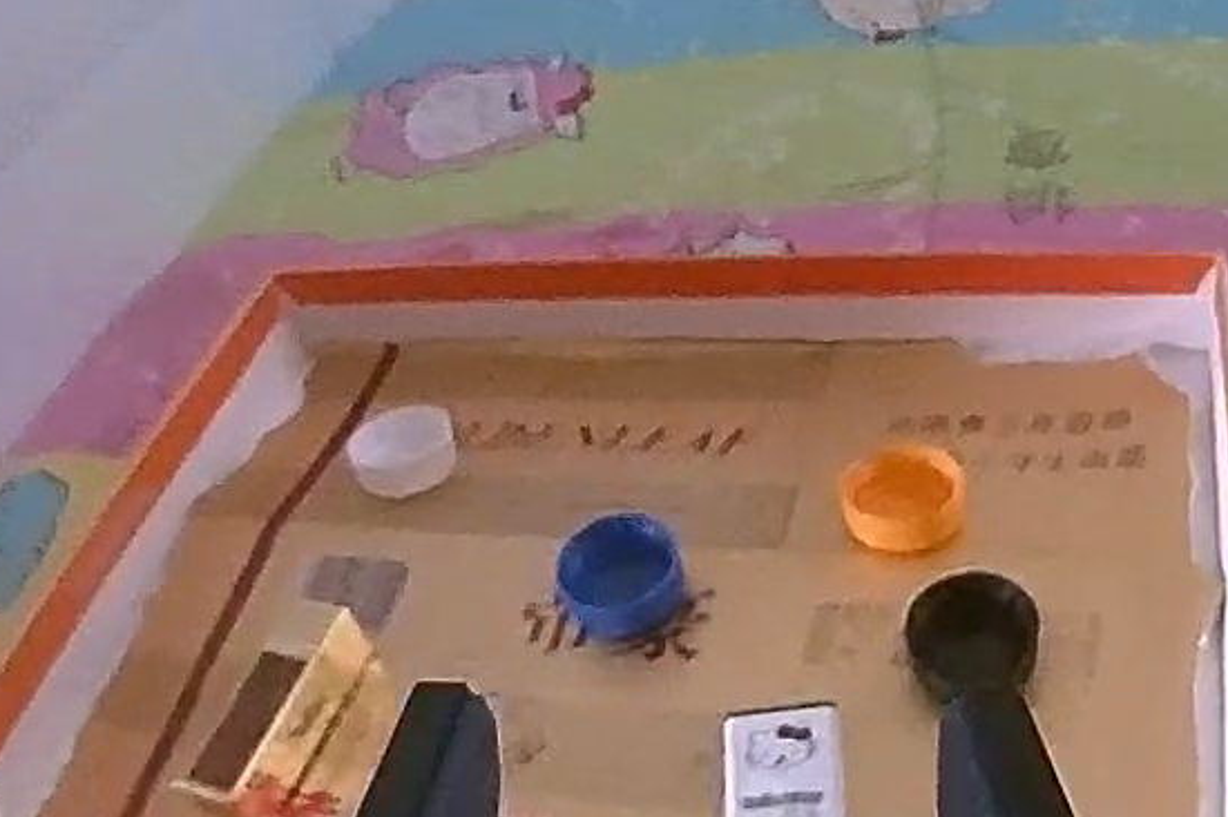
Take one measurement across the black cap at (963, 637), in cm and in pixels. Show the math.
Physical size ≈ 3.0 cm
Endpoints: (905, 642), (1039, 631)
Apparent size = √((1039 − 905)² + (642 − 631)²) = 134 px
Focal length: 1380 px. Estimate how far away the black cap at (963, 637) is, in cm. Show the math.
Distance = focal length × physical size / apparent size = 1380 × 3.0 / 134 = 30.9 cm
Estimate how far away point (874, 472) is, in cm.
34.5
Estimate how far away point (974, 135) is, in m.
0.494
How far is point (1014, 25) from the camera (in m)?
0.561
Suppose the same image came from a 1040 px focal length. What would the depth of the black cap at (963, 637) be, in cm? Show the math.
Distance = focal length × physical size / apparent size = 1040 × 3.0 / 134 = 23.3 cm
